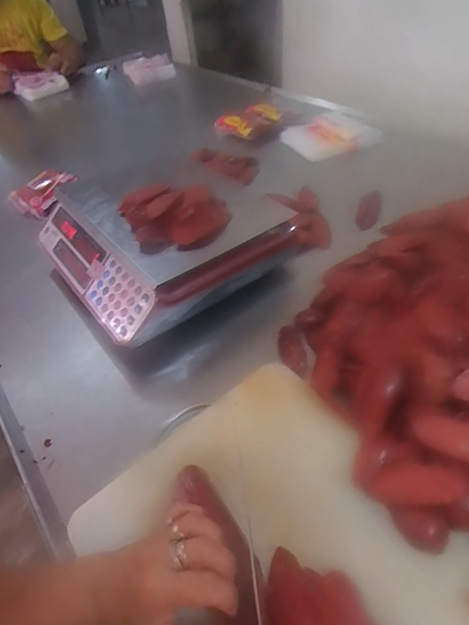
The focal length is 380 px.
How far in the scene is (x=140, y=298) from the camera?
50.9cm

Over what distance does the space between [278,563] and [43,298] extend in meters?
0.57

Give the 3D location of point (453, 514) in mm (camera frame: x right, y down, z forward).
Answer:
(197, 182, 338)

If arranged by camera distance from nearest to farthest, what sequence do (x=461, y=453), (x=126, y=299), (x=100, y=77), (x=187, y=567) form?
(x=187, y=567), (x=461, y=453), (x=126, y=299), (x=100, y=77)

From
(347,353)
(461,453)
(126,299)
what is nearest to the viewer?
(461,453)

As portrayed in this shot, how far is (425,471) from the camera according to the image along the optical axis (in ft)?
1.17

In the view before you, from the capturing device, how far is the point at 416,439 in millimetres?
369

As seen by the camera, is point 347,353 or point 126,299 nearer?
point 347,353

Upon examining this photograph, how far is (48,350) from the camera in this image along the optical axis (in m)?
0.59

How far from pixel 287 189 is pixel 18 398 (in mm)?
739

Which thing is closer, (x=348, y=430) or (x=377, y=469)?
(x=377, y=469)

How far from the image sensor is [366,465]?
380mm

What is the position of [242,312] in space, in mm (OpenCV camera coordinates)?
(13, 0, 610)

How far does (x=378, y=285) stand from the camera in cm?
52.2

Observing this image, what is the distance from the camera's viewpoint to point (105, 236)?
55.9 centimetres

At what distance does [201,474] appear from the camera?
0.38 m

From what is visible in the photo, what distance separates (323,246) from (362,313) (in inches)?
8.98

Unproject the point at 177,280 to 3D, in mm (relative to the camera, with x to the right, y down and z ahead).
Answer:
(-76, -43, 503)

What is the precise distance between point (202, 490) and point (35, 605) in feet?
0.50

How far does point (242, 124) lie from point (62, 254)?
67.7cm

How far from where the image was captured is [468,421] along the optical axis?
35.6 centimetres

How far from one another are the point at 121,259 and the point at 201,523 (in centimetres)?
36.9
